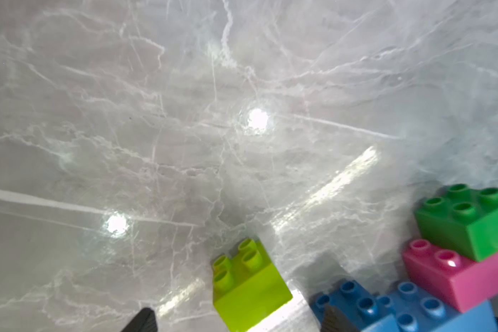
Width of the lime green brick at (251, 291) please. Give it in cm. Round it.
3

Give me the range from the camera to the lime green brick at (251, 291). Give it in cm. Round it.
11

